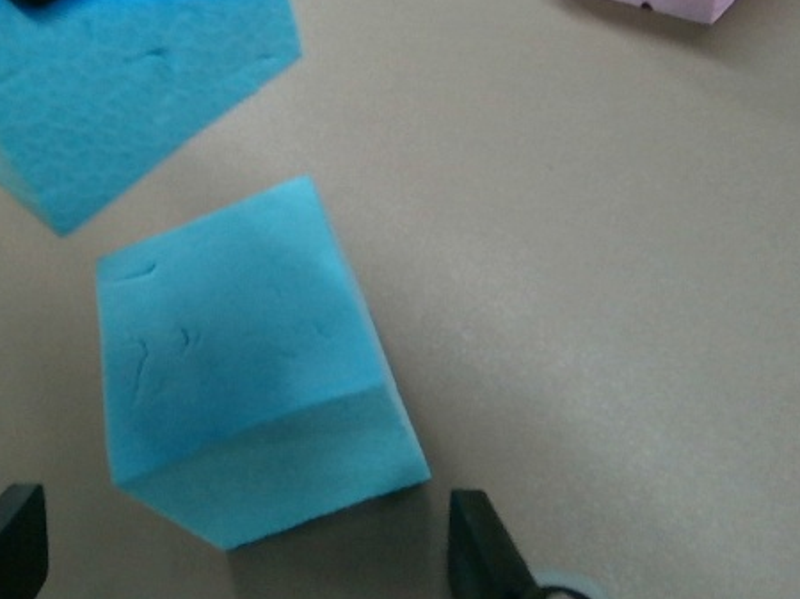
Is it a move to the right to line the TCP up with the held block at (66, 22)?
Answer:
No
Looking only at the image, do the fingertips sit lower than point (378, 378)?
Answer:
Yes
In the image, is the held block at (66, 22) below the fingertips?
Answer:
No
